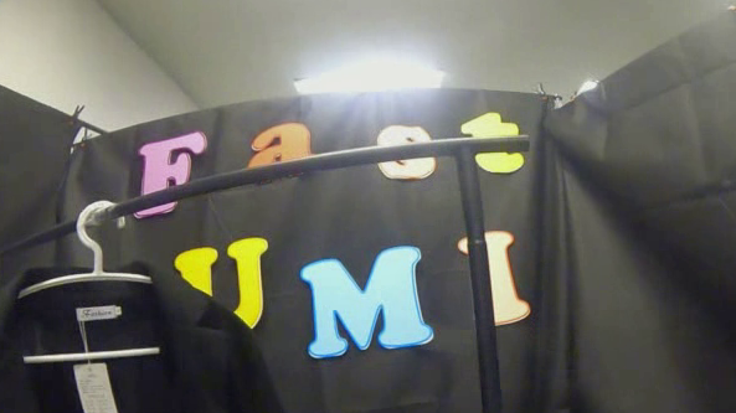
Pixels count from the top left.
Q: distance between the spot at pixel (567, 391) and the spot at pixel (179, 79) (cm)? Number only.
333.2
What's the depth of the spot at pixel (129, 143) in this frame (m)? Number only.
1.309
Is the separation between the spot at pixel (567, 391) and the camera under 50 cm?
No.
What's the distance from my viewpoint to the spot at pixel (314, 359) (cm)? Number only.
100.3
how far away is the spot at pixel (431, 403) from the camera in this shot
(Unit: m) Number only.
0.925
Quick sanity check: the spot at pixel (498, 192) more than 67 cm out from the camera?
Yes.
